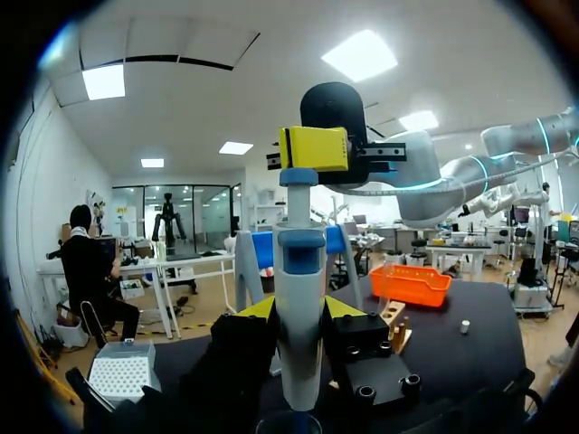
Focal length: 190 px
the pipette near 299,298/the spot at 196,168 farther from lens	the spot at 196,168
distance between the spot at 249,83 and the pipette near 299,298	7.8 ft
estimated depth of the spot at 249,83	5.6 ft
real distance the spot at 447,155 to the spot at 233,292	17.9 ft
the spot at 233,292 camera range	8.8 ft
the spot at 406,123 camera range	8.2 ft
